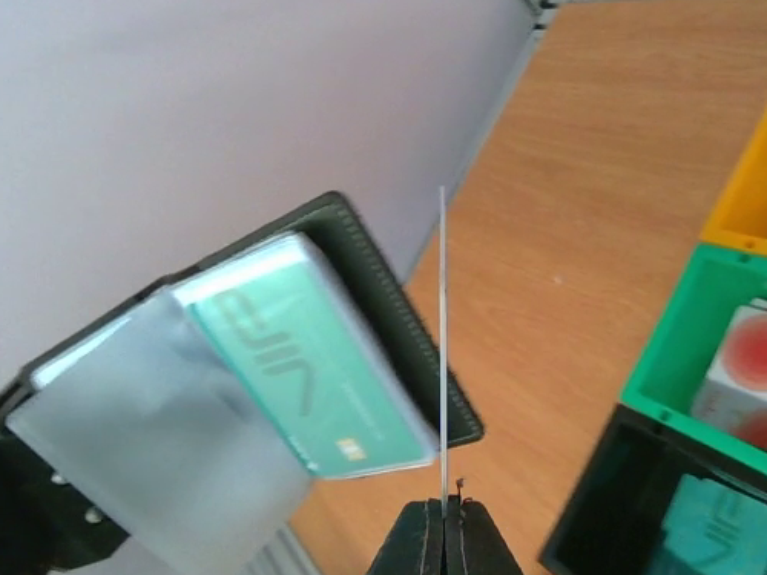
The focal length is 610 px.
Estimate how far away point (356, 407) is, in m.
0.21
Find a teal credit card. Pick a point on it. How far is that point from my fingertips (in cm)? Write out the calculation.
Where the fingertips would meet: pixel (444, 531), depth ≈ 9.5 cm
Teal credit card: pixel (272, 307), depth ≈ 20.1 cm
Forward = object depth - fingertip depth = 20.1 - 9.5 = 10.6 cm
Right of the fingertips ≈ -5.7 cm
Down from the fingertips ≈ -3.7 cm
Distance = √(forward² + right² + down²) = √(10.6² + (-5.7)² + (-3.7)²) = 12.6 cm
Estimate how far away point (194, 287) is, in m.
0.21
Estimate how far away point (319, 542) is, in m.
0.67
